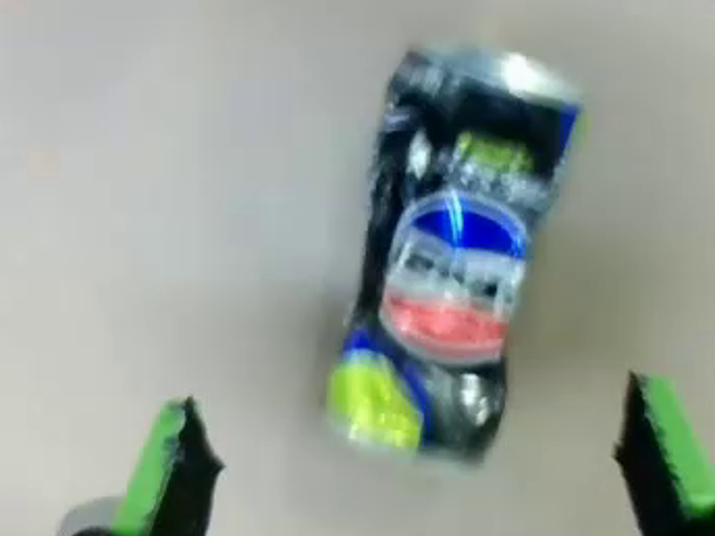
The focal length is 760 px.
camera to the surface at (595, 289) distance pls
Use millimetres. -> About 215 mm
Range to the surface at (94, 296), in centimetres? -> About 22.0 cm
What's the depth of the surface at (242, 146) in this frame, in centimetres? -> About 21.2 cm
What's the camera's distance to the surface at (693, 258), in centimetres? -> About 20.9 cm
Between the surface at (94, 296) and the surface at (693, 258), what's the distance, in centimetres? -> About 17.9 cm
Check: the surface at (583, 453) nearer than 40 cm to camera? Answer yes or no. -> Yes
